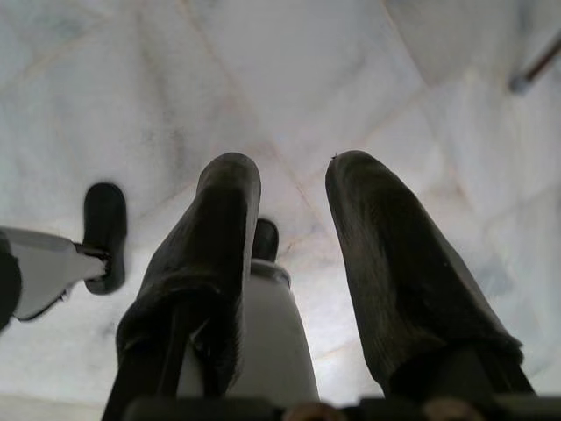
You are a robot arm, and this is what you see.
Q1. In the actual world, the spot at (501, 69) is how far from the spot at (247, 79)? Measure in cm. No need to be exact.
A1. 46 cm

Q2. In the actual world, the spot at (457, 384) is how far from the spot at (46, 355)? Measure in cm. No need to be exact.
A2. 77 cm

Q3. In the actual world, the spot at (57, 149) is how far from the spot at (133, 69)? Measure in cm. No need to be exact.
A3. 19 cm

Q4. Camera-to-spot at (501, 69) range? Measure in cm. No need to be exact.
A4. 63 cm

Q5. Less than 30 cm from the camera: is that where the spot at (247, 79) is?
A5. Nope

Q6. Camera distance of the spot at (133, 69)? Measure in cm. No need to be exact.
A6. 59 cm

